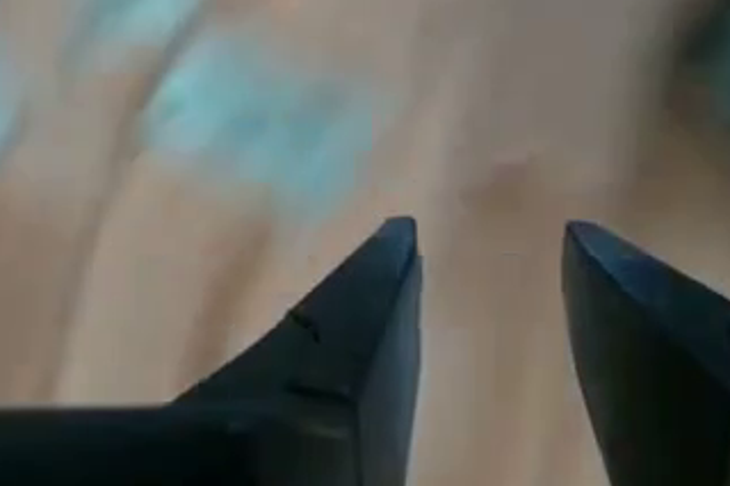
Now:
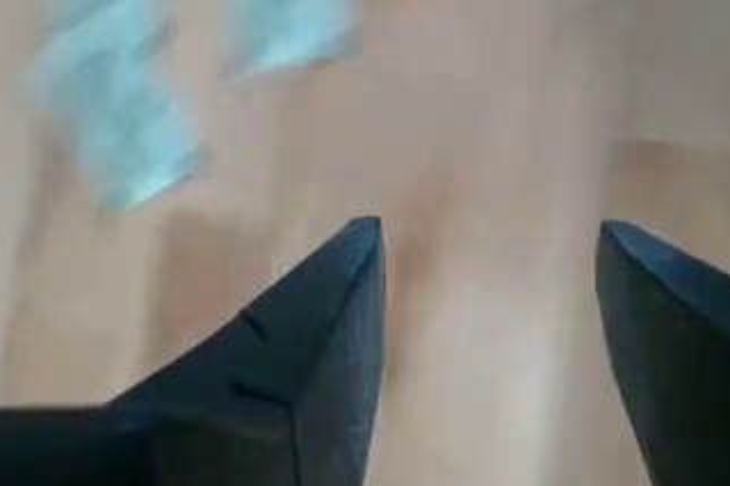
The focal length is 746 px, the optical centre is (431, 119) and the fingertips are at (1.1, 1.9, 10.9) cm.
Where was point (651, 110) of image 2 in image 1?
[508, 131]
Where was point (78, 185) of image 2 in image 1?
out of view
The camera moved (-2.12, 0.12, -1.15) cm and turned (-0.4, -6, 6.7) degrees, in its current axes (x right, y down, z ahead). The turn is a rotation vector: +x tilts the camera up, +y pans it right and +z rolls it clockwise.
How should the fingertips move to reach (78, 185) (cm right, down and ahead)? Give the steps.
Same point in image 1: out of view, so can't triangulate
Depth by eye ≈ 24.8 cm
Right of the camera = (x − centre x) × depth ÷ focal length = (78 − 431) × 24.8 ÷ 746 = -11.7 cm
Down from the camera = (y − centre y) × depth ÷ focal length = (185 − 119) × 24.8 ÷ 746 = 2.2 cm
Offset = (right, down, depth) − fingertips = (-11.7, 2.2, 24.8) − (1.1, 1.9, 10.9) = (-12.8, 0.3, 13.9) cm
If I closed now, would that point be between the fingertips? no
